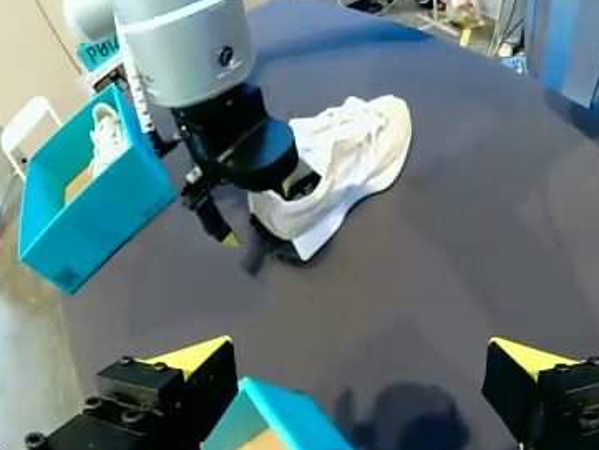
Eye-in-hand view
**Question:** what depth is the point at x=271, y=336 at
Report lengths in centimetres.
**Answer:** 41.8cm.

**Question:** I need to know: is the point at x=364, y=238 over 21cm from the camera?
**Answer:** Yes.

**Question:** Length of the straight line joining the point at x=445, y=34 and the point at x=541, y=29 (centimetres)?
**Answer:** 154.5cm.

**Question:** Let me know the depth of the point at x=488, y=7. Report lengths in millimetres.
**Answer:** 1828mm.

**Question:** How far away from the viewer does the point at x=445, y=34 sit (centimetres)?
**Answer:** 196.1cm.

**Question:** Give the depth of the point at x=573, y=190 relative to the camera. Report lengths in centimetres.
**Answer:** 38.0cm.

